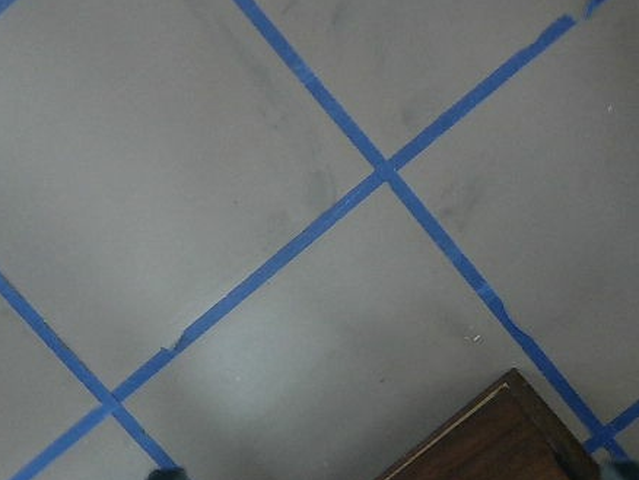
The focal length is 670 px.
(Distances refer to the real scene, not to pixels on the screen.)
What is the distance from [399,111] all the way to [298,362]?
0.595ft

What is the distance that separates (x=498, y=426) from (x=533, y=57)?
0.235 meters

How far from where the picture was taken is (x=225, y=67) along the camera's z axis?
0.434 metres

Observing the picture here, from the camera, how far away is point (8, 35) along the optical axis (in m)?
0.433

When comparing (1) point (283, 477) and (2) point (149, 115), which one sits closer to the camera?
(2) point (149, 115)

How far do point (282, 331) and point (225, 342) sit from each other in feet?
0.128

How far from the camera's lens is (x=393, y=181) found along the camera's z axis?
44.3 cm

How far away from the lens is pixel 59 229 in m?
0.451

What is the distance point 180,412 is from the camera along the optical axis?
1.533 feet

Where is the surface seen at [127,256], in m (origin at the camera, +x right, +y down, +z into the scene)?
(-0.127, 0.011, 0.452)

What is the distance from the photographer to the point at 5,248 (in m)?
0.453

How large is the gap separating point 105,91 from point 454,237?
0.246m

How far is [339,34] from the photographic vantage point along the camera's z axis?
1.410ft

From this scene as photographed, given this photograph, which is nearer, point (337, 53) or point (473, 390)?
point (337, 53)

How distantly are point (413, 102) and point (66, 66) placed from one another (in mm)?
224

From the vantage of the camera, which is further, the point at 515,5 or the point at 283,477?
the point at 283,477

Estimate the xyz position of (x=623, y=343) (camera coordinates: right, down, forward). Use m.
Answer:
(0.208, 0.071, 0.456)

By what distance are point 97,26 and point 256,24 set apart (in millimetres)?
101

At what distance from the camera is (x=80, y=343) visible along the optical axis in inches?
18.16

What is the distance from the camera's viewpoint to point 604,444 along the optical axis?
1.531 feet

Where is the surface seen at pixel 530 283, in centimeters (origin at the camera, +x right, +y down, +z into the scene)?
(14.2, 3.0, 45.1)
